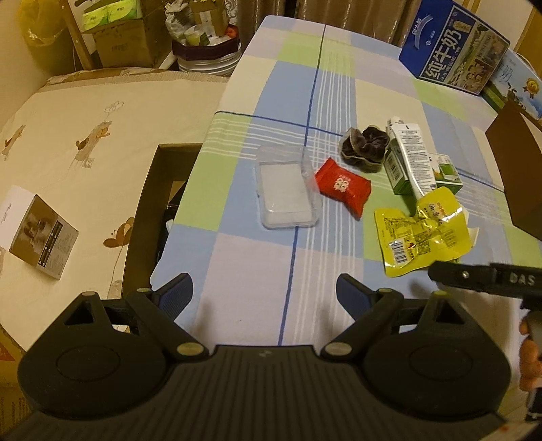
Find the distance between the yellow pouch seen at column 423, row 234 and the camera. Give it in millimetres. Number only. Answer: 231
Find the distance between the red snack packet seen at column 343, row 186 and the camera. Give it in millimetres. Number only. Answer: 258
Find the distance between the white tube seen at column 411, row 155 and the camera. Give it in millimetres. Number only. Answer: 263
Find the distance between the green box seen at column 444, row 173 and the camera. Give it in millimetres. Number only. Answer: 276
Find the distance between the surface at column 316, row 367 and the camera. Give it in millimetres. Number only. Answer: 54
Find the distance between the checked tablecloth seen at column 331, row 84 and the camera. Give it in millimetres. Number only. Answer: 380
